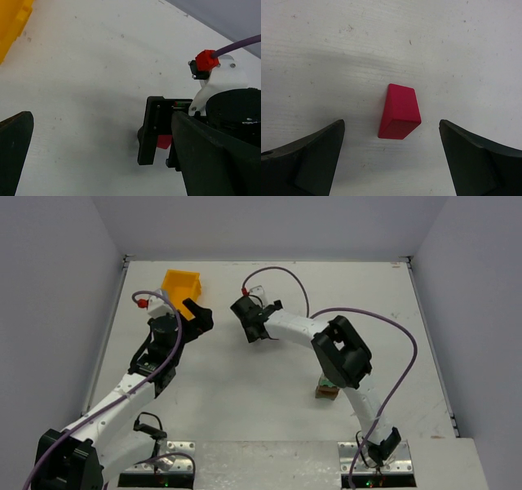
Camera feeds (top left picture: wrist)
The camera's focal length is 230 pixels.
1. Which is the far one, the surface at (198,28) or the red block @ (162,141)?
surface at (198,28)
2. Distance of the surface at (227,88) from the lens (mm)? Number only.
271
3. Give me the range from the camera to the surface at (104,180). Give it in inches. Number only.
13.5
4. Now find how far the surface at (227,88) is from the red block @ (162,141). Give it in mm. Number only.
113
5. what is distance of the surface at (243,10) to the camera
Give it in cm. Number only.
61.8
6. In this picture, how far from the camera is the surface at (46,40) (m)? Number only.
0.347
